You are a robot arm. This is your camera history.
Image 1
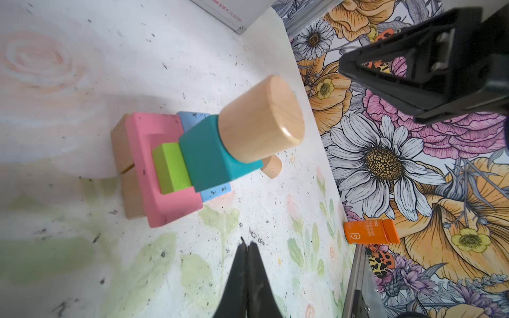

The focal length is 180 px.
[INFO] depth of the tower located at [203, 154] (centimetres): 8.8
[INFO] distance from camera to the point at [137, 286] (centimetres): 11.5
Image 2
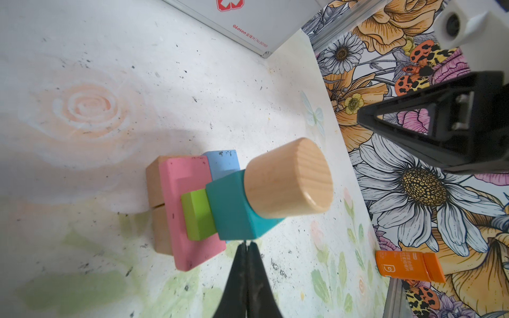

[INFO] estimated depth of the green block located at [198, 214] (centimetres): 9.6
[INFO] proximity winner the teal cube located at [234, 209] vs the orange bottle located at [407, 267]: teal cube
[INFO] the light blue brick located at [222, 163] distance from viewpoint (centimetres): 13.4
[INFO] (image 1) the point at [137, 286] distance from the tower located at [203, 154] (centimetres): 9.7
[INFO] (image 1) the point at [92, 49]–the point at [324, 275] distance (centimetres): 41.8
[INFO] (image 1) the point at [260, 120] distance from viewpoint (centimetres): 6.7
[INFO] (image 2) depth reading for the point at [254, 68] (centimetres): 29.3
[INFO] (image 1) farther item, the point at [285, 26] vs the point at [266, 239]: point at [285, 26]
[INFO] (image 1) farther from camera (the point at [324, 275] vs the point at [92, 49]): point at [324, 275]
